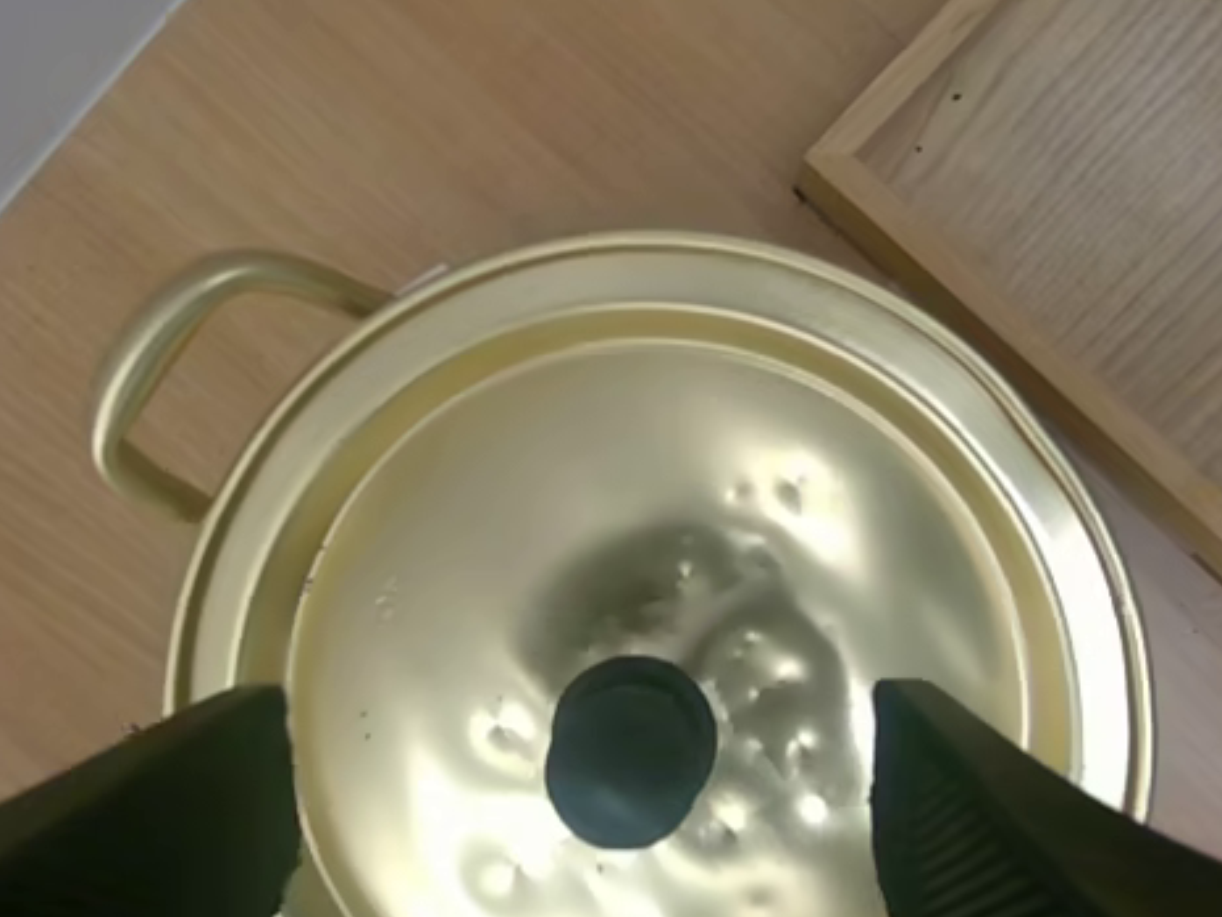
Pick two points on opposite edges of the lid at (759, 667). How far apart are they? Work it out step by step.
Real size ≈ 16.9 cm
Edge pixels: (174, 667), (1144, 667)
Size in the image = 1144 - 174 = 970 px
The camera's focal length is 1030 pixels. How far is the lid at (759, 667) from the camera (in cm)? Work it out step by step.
Depth = focal length * real size / size in the image = 1030 * 16.9 / 970 = 17.9 cm
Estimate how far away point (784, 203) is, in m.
0.251
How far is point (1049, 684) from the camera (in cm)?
17.6
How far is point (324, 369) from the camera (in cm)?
17.8
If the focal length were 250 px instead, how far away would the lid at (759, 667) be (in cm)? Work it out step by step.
Depth = focal length * real size / size in the image = 250 * 16.9 / 970 = 4.4 cm
